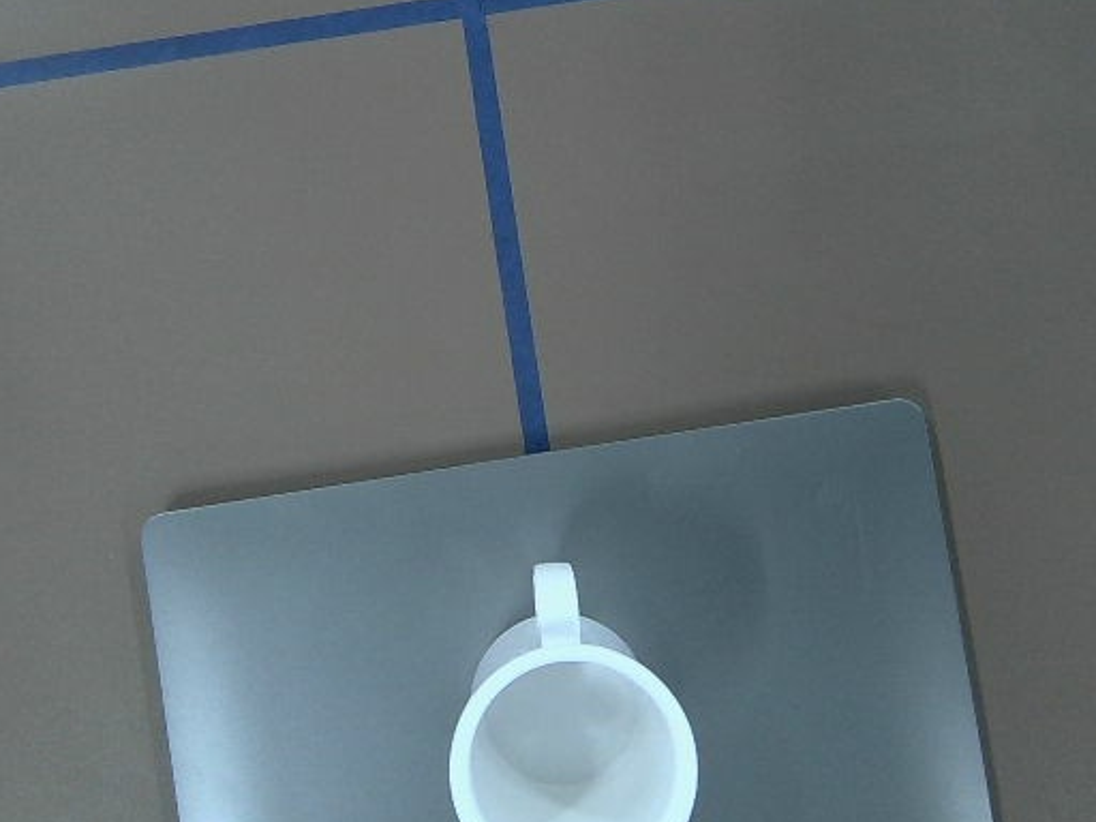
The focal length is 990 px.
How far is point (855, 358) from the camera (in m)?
0.396
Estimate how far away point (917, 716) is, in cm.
38.2
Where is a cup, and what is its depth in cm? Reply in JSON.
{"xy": [572, 741], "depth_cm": 37.2}
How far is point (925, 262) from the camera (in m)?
0.397
